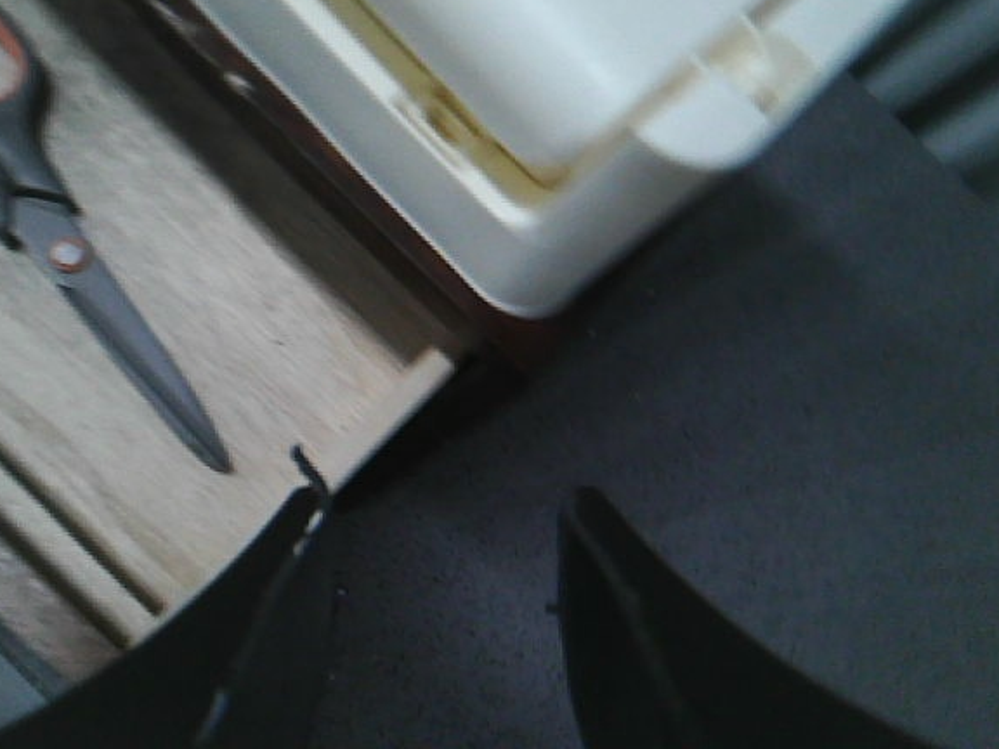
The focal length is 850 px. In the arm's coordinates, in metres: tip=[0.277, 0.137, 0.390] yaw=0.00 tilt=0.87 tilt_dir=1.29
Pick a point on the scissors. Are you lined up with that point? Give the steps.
Scissors: at (59, 254)
Where the gripper would land if it went straight down: (268, 688)
Error right in the picture ≈ -0.083 m
Error up in the picture ≈ 0.111 m
Picture right, in the arm's axes = (cos(yaw), sin(yaw)) = (cos(0.00), sin(0.00)) = (1.000, 0.000)
Picture up, in the arm's axes = (-sin(yaw), cos(yaw)) = (0.000, 1.000)
Move = error right · picture right + error up · picture up = -0.083 · (1.000, 0.000) + 0.111 · (0.000, 1.000) = (-0.083, 0.111) m
New position = tip + move = (0.277, 0.137) + (-0.083, 0.111) = (0.194, 0.248) m
Distance to move = √((-0.083)² + 0.111²) = 0.139 m
Lined up (within 0.02 m)? 0.139 ≥ 0.02, so no
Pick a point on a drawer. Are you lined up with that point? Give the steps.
Drawer: at (373, 422)
Where the gripper would land if it went straight down: (268, 688)
Error right in the picture ≈ 0.006 m
Error up in the picture ≈ 0.053 m
Picture right, in the arm's axes = (cos(yaw), sin(yaw)) = (cos(0.00), sin(0.00)) = (1.000, 0.000)
Picture up, in the arm's axes = (-sin(yaw), cos(yaw)) = (0.000, 1.000)
Move = error right · picture right + error up · picture up = 0.006 · (1.000, 0.000) + 0.053 · (0.000, 1.000) = (0.006, 0.053) m
New position = tip + move = (0.277, 0.137) + (0.006, 0.053) = (0.283, 0.190) m
Distance to move = √(0.006² + 0.053²) = 0.053 m
Lined up (within 0.02 m)? 0.053 ≥ 0.02, so no
